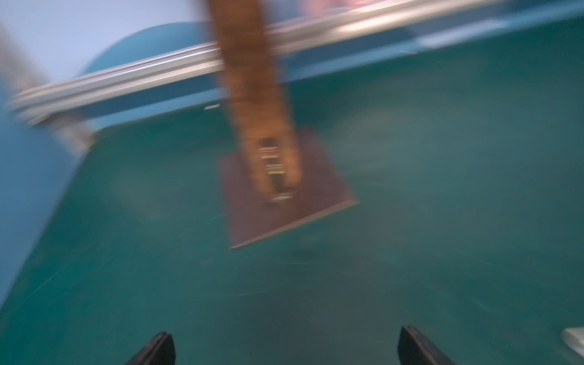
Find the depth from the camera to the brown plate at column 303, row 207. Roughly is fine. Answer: 27 cm
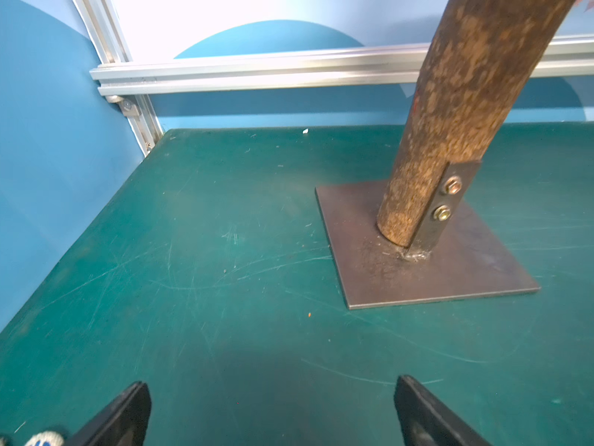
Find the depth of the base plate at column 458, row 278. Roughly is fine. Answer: 20 cm
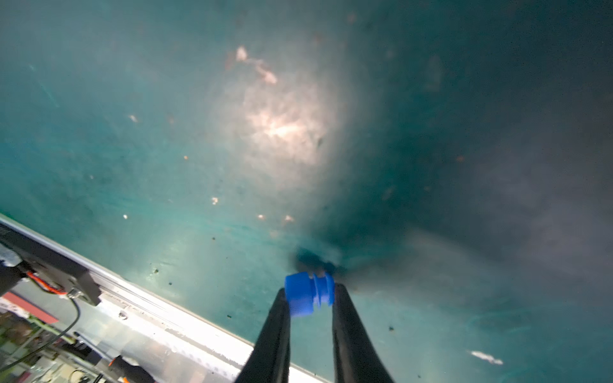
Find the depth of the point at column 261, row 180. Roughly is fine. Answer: 8 cm
